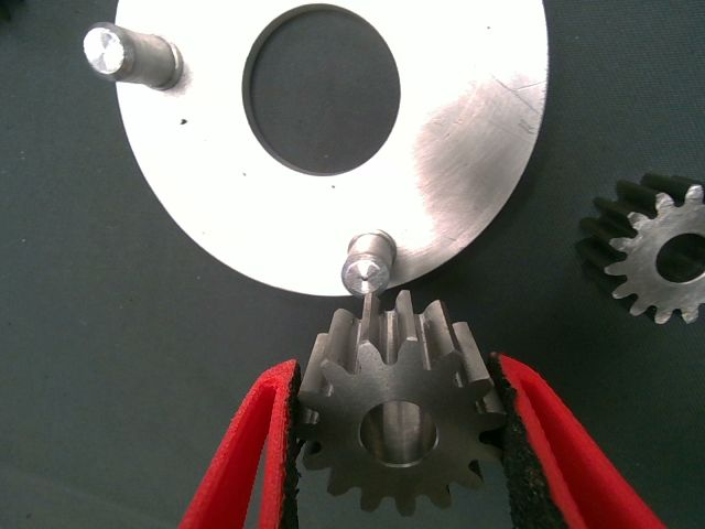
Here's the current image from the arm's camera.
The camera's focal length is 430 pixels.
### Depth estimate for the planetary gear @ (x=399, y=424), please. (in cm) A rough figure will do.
9 cm.

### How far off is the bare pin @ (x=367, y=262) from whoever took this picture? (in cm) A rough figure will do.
12 cm.

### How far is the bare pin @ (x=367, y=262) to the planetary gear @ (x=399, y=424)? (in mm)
47 mm.

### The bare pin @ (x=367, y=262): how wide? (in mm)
14 mm.

